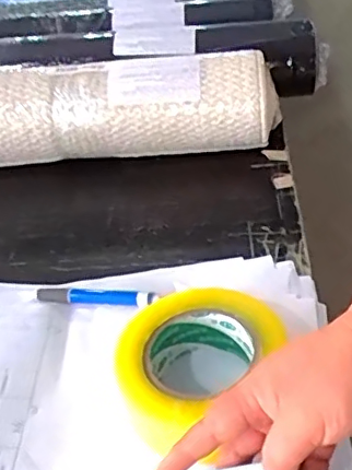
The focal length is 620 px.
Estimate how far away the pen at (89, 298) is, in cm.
54.8
